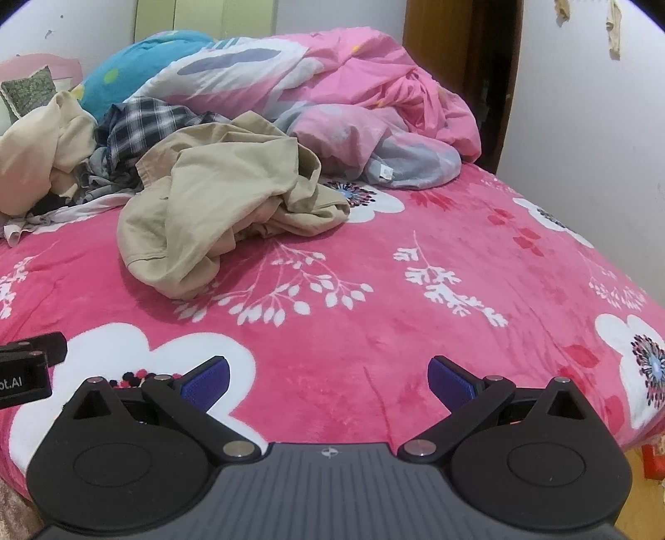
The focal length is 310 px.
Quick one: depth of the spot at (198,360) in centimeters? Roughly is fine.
24cm.
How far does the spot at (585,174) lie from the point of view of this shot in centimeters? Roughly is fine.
108cm.
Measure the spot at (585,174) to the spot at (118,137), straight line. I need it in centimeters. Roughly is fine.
181cm.
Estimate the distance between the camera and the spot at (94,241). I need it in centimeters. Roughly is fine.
38cm.
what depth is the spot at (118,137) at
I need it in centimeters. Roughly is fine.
45cm.
